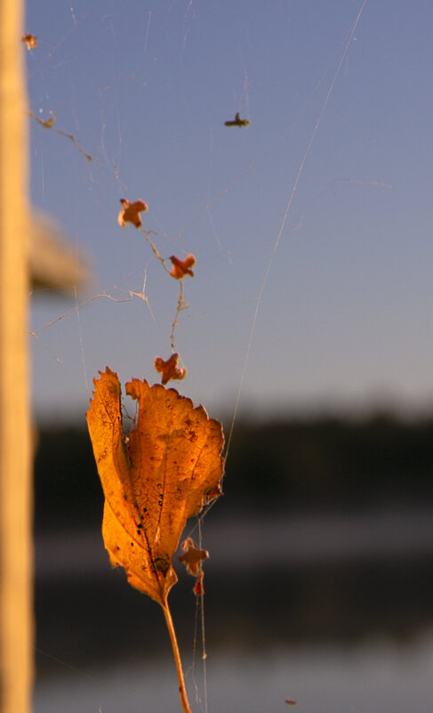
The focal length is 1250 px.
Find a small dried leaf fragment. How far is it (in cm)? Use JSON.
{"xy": [152, 475], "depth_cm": 18.2}
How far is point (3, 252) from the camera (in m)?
0.140
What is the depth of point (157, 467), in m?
0.182
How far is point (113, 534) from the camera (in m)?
0.185
